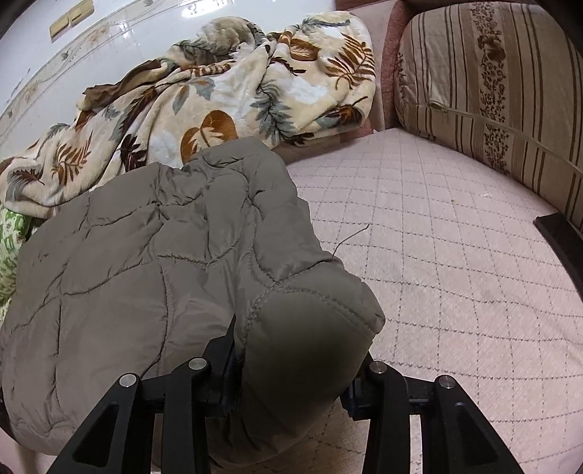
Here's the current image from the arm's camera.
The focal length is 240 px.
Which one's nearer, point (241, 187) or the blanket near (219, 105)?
point (241, 187)
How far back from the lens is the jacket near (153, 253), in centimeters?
15.1 cm
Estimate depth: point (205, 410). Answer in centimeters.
5.7 cm
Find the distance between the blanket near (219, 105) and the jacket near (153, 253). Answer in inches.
12.4 in
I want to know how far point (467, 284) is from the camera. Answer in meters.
0.167 m
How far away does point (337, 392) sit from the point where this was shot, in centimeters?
7.0 cm
